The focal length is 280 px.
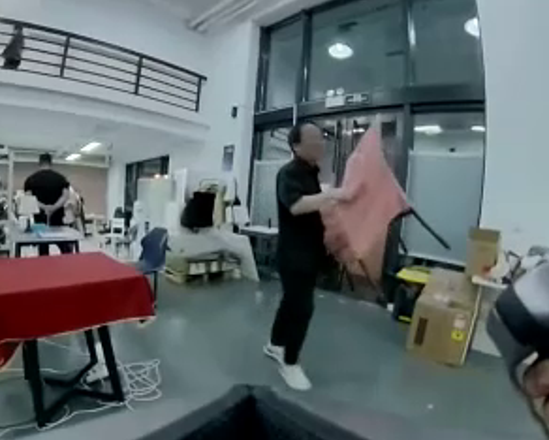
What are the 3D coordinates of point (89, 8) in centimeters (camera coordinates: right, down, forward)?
(-296.8, -363.9, 363.2)

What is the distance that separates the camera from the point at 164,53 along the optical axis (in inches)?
186.90

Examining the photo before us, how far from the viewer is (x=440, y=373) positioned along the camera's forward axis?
1.914m

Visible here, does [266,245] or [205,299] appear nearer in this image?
[205,299]

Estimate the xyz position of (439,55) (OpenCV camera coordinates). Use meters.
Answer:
(2.069, -2.085, 3.125)

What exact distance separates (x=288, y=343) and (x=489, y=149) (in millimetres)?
2708

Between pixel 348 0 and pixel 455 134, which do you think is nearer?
pixel 455 134

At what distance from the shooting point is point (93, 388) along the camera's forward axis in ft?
4.056

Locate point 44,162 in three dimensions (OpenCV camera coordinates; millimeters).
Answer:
(-2807, -777, 2863)

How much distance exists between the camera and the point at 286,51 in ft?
15.467

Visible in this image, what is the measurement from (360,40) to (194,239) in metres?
3.835

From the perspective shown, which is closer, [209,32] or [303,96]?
[303,96]

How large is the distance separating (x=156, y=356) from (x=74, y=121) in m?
4.111

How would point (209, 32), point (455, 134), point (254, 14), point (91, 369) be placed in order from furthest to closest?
point (209, 32), point (254, 14), point (455, 134), point (91, 369)

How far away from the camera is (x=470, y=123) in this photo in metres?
2.943

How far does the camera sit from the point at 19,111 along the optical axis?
3.109 meters

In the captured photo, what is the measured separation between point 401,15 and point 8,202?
601.5cm

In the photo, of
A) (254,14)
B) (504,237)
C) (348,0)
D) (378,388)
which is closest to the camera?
(378,388)

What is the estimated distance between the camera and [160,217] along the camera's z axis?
549.8 cm

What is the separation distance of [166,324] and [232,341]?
0.647 m

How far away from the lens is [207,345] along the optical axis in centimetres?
205.7

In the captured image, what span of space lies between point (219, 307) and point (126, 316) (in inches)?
73.90

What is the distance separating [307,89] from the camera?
441.6 cm
